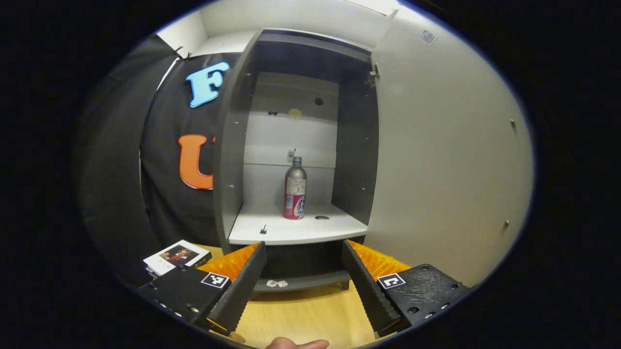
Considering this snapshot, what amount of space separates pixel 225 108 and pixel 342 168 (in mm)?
411

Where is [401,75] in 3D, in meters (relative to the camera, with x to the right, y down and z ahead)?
(0.208, -0.256, 0.222)

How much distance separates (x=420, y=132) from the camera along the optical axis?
0.21m

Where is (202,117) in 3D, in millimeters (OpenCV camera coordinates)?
(-514, -333, 573)

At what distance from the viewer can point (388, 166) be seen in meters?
0.30

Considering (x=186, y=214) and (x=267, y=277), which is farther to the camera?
(x=186, y=214)

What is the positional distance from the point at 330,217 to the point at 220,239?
0.995 feet

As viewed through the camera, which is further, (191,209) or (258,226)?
(191,209)

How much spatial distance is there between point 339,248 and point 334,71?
738 mm

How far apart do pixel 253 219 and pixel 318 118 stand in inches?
18.13

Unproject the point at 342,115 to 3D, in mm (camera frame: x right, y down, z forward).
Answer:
(130, -267, 532)

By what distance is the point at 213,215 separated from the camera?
0.60 metres

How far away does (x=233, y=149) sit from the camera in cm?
32.0

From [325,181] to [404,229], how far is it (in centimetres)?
37.3

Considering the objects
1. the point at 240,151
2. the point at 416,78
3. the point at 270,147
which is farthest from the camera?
the point at 270,147

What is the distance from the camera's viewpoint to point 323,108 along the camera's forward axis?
55.9 centimetres

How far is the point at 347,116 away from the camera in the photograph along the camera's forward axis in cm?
49.7

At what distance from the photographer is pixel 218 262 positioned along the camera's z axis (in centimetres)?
9.0

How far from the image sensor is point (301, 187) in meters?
0.40

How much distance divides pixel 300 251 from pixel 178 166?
27.19 inches

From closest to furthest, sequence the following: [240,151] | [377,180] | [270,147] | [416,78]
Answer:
[416,78]
[377,180]
[240,151]
[270,147]

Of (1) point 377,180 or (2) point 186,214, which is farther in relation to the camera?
(2) point 186,214

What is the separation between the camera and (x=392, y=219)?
27.6 centimetres
